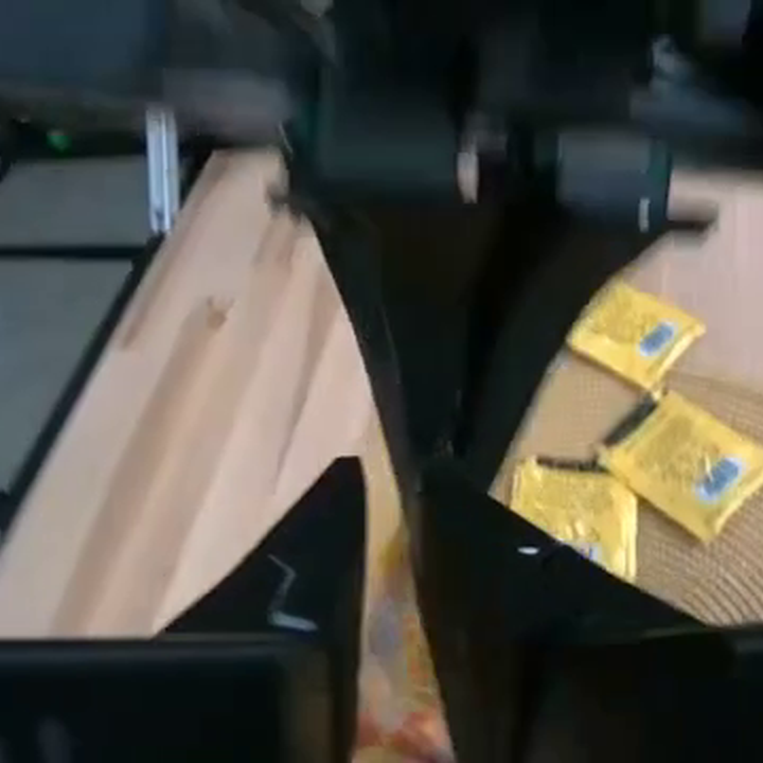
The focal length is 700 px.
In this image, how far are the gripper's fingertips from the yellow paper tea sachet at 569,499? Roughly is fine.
Close to 12 inches.
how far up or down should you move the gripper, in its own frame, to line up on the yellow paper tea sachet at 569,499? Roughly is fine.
It's 6 inches down.
